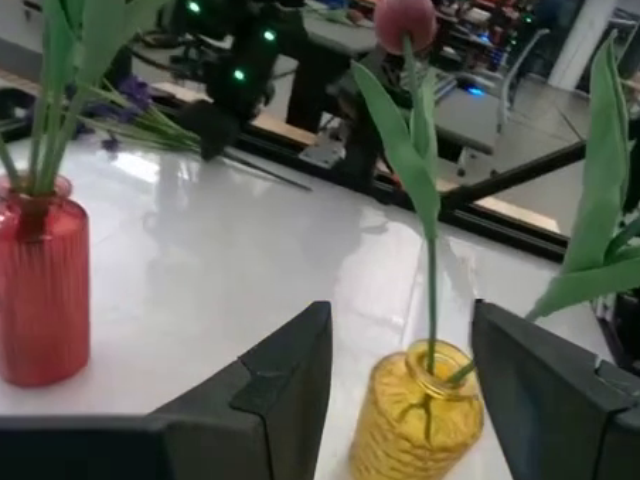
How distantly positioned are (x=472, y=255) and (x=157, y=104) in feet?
1.786

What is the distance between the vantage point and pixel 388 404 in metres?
0.265

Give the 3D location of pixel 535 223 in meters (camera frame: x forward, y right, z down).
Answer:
(0.716, 0.352, -0.028)

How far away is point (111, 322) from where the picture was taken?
0.379 m

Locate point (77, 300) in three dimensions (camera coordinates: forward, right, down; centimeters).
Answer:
(30.2, -15.1, 3.8)

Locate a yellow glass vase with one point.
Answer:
(419, 405)

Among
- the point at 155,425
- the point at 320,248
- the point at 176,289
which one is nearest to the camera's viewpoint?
the point at 155,425

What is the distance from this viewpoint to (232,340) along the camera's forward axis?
15.52 inches

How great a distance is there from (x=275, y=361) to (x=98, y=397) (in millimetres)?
297

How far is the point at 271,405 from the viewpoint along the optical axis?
0.061 metres

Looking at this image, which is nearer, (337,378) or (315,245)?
(337,378)

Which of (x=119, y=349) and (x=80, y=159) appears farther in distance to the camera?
(x=80, y=159)

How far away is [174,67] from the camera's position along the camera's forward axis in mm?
569

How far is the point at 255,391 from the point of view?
0.214 feet

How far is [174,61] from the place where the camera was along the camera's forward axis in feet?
1.826

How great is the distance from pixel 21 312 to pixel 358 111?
48.0 centimetres

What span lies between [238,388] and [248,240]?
467 mm

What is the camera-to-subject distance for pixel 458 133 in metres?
0.975

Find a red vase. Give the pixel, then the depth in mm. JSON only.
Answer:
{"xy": [34, 278], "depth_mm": 273}
